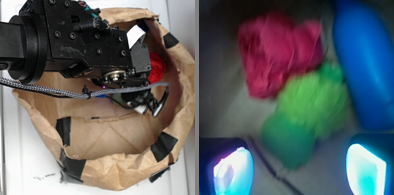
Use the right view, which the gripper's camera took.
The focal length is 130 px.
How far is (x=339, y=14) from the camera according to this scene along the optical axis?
87 millimetres

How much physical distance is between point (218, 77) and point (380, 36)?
0.114 m

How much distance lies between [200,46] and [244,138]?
0.075 m

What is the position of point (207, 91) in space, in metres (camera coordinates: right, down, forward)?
(-0.070, -0.005, 0.100)

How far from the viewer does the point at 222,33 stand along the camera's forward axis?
0.290 ft

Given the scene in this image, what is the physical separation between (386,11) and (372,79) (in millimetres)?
69

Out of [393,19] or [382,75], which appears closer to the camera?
[382,75]

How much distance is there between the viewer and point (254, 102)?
0.109m

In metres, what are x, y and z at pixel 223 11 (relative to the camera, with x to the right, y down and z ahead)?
(-0.046, -0.054, 0.080)

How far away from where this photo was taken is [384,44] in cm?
7.5

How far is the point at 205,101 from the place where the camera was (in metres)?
0.102

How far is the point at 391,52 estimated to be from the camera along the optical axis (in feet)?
0.245

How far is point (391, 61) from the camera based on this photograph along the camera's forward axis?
2.87 inches

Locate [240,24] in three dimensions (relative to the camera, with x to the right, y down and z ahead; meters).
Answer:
(-0.041, -0.053, 0.094)

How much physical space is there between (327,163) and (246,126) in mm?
70

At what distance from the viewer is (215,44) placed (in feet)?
0.294

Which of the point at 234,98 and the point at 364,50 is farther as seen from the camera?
the point at 234,98

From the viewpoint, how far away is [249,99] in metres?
0.110

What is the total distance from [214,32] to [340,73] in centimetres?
9.0

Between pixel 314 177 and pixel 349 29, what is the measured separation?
10.6 cm

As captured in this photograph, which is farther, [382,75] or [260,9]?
[260,9]
